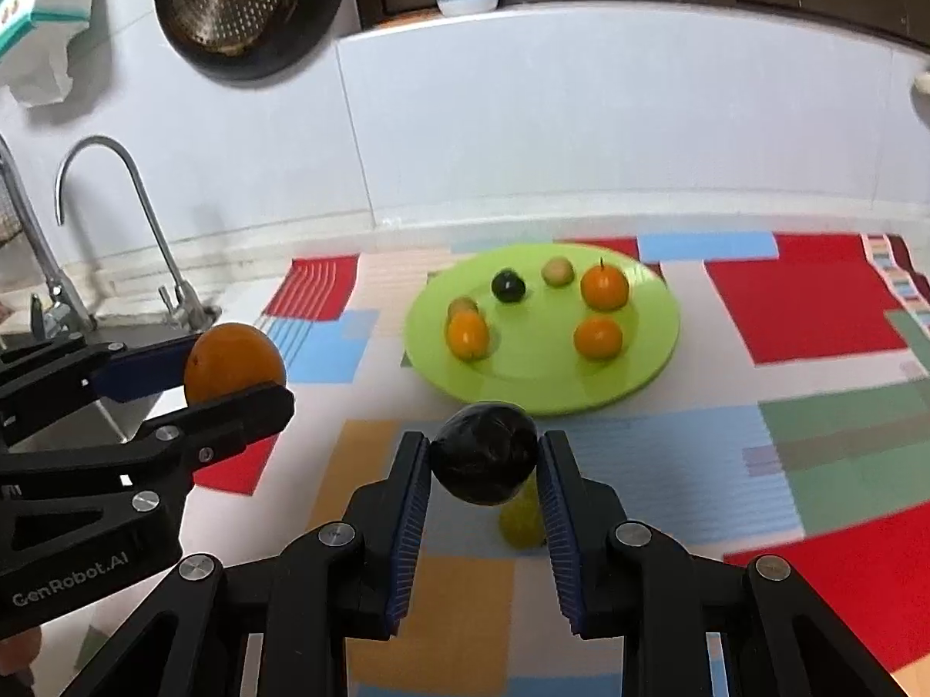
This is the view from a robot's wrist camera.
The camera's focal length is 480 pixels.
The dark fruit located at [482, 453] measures 0.9 inches across.
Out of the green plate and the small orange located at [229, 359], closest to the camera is the small orange.
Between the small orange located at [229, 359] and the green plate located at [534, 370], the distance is 9.4 inches.
